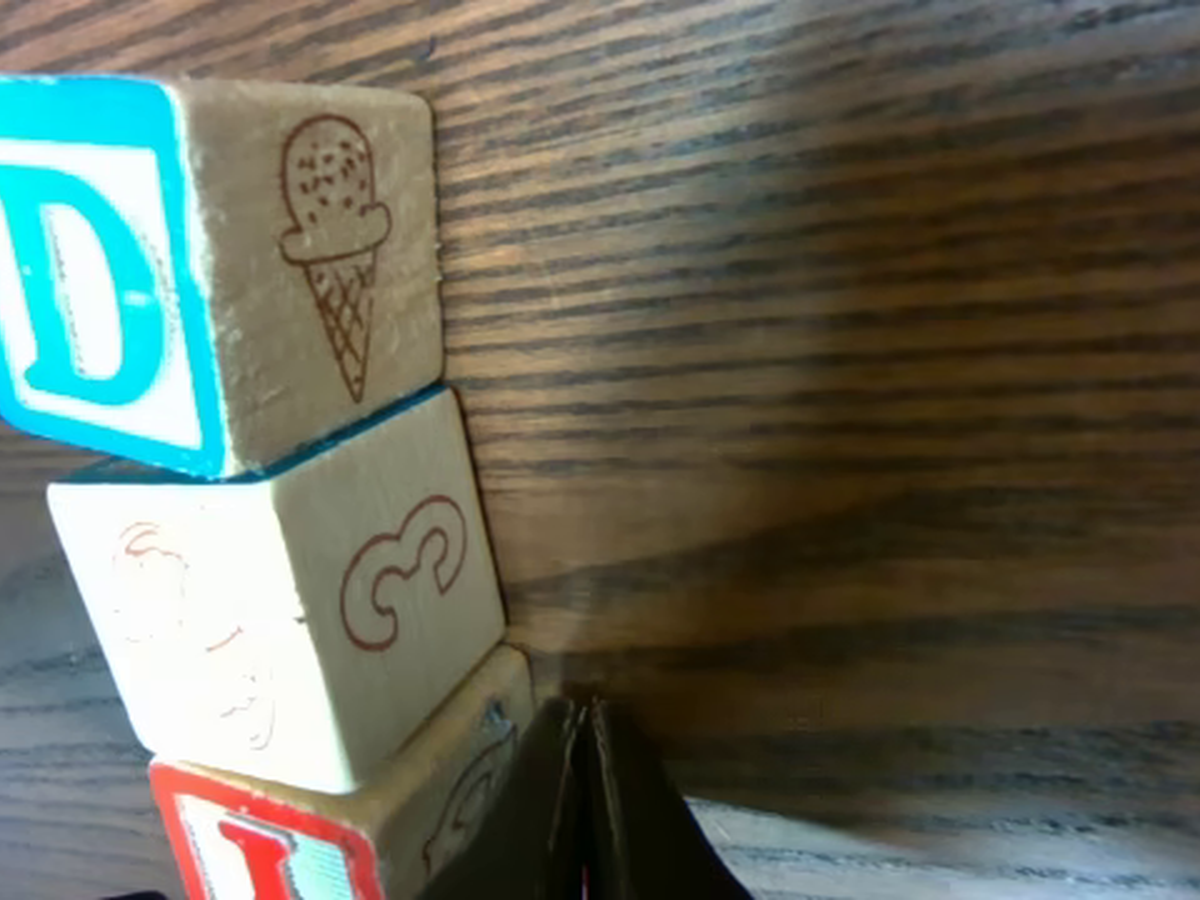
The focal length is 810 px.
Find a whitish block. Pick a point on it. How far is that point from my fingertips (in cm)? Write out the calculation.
Where the fingertips would meet: pixel (581, 744), depth ≈ 9.5 cm
Whitish block: pixel (193, 216), depth ≈ 5.6 cm
Forward = object depth − fingertip depth = 5.6 − 9.5 = -3.9 cm
Right of the fingertips ≈ -2.7 cm
Down from the fingertips ≈ -5.1 cm
Total distance = √(forward² + right² + down²) = √((-3.9)² + (-2.7)² + (-5.1)²) = 7.0 cm
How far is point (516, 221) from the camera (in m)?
0.079
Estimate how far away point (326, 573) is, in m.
0.069
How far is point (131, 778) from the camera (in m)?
0.149
